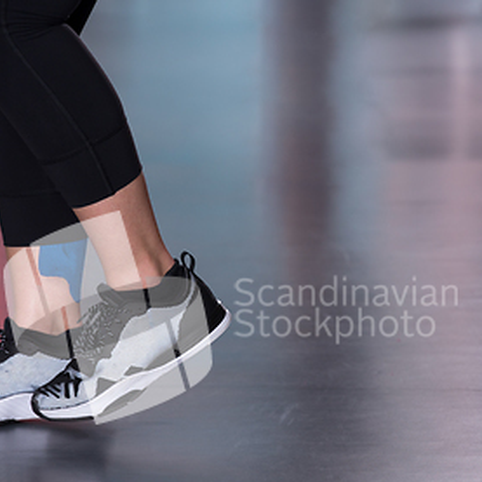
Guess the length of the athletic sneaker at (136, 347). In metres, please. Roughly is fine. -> 0.3
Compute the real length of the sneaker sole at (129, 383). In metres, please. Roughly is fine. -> 0.3
